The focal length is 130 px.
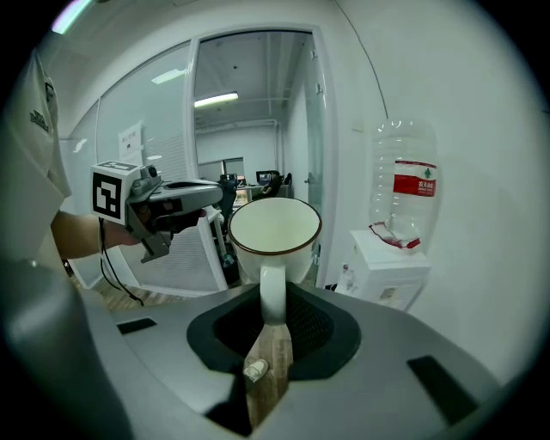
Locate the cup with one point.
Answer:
(276,227)

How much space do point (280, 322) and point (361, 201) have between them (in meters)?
1.028

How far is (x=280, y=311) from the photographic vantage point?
0.086 m

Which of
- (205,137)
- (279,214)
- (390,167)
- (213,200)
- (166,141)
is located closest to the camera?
(279,214)

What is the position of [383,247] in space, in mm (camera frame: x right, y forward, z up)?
(419, 416, -114)

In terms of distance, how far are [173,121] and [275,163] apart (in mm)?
3739

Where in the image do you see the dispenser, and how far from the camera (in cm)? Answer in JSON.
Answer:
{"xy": [392, 275], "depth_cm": 33.6}

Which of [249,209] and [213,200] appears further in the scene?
[213,200]

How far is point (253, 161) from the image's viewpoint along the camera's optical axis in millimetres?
4093

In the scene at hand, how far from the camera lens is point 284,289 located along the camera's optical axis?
3.56 inches

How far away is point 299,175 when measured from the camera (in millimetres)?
2743

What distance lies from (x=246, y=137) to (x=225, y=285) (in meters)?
4.278

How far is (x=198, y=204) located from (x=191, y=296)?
1521 mm

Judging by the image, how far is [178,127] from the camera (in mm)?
640

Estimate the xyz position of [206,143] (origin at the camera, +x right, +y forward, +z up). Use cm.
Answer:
(-237.3, 378.3, 256.4)

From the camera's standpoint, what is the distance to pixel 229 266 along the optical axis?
4.198ft

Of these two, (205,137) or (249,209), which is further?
(205,137)

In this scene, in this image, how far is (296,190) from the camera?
3.264 meters

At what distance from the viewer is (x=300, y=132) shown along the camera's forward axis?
2130mm
